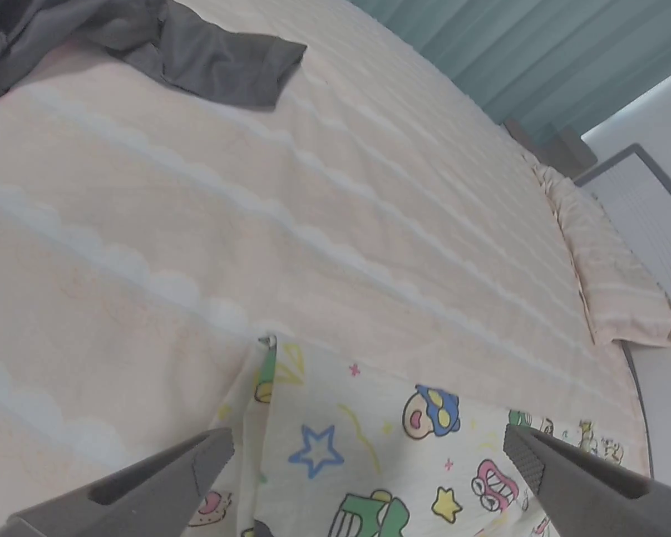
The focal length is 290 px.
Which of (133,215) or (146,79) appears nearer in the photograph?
(133,215)

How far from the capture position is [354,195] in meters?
0.244

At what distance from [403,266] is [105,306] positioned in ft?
0.666

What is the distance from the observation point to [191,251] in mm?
150

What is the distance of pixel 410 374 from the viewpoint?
182 mm

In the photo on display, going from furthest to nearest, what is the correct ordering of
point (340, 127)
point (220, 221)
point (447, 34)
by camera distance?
1. point (447, 34)
2. point (340, 127)
3. point (220, 221)

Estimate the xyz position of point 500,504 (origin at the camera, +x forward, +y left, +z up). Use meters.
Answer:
(0.149, -0.119, -0.174)

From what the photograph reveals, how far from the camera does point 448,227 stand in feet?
1.017

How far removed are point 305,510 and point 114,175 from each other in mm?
203

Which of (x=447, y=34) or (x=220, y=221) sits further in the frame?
(x=447, y=34)

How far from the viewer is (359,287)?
19.8 cm

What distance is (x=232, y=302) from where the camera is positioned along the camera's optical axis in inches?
5.86

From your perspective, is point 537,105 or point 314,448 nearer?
point 314,448

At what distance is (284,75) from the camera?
10.56 inches

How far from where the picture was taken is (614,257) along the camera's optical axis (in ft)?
2.016

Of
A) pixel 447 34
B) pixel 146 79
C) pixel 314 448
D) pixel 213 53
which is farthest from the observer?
pixel 447 34

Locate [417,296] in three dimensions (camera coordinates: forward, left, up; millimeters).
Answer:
(225, -65, -22)

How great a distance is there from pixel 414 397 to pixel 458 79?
1475mm

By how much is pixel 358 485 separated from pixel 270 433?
5.4 cm

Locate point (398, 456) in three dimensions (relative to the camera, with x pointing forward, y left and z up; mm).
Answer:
(139, -33, -105)

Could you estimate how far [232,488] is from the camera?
9.9 cm

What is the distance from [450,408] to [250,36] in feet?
1.311

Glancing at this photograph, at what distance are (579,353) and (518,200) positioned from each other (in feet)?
1.160
